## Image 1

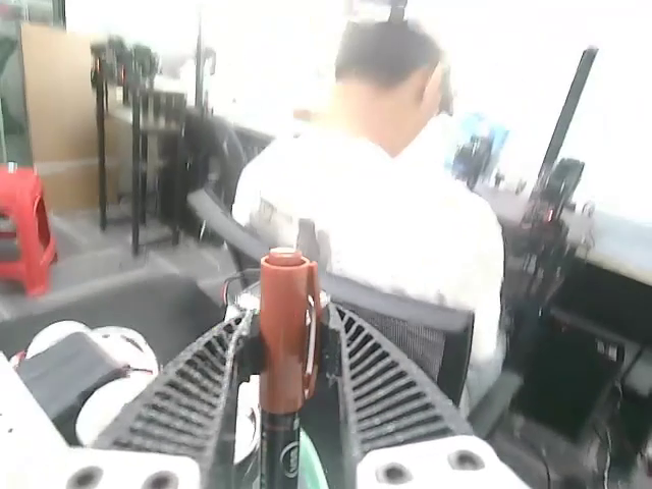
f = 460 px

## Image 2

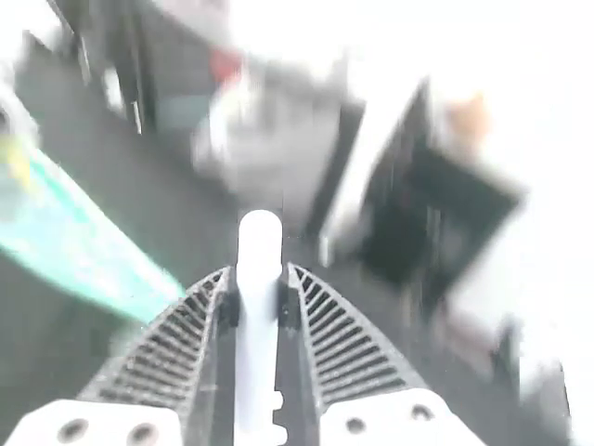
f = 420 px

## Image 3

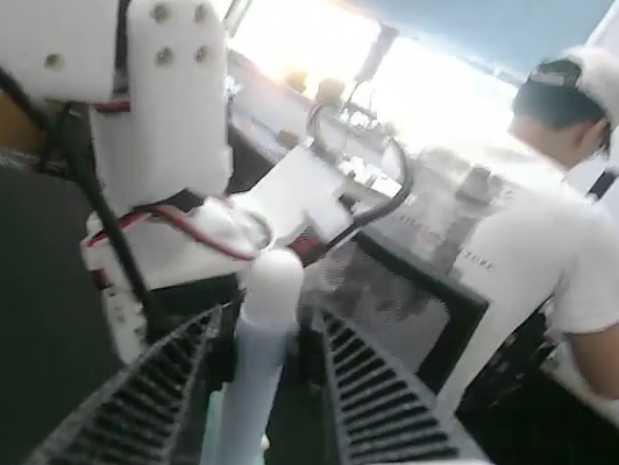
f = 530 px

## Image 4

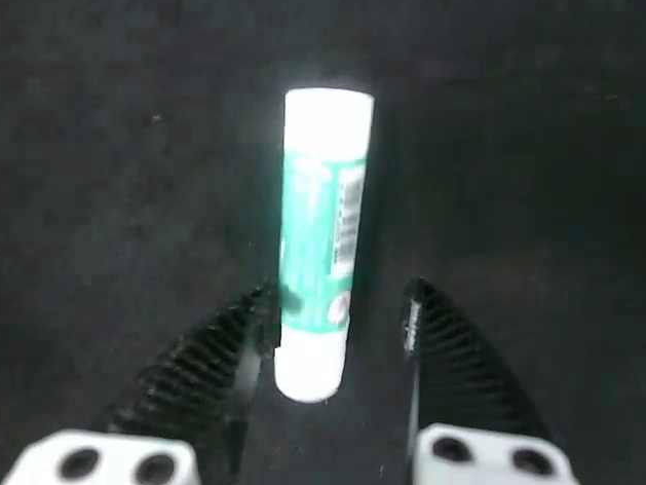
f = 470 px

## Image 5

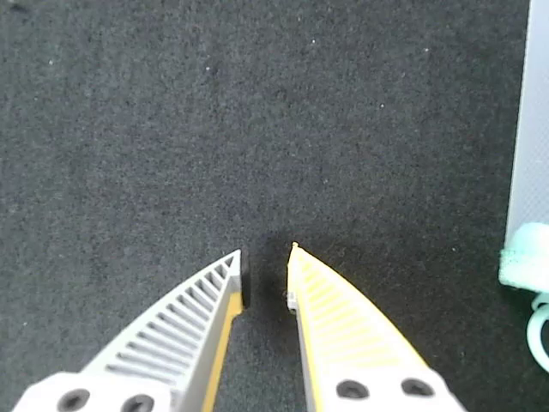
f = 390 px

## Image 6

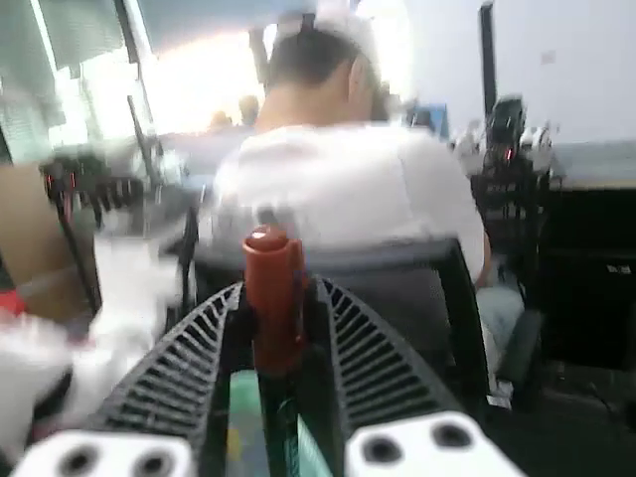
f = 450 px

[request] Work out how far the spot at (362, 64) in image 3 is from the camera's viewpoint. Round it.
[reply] 2.4 m
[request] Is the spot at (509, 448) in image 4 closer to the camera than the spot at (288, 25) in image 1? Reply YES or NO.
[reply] YES
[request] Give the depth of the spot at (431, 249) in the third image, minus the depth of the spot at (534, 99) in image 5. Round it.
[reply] 0.6 m
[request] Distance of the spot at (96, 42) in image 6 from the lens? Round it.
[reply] 2.4 m
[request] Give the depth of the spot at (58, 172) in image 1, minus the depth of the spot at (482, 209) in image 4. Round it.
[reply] 2.0 m
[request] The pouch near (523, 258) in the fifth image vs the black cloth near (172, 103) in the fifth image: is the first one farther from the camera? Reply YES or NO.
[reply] NO
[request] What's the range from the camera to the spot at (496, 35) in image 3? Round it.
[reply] 2.1 m
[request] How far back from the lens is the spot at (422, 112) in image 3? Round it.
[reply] 2.2 m
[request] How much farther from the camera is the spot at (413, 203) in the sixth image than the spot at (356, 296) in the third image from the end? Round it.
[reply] 0.4 m
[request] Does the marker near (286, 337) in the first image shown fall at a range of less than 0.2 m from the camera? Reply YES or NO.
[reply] YES
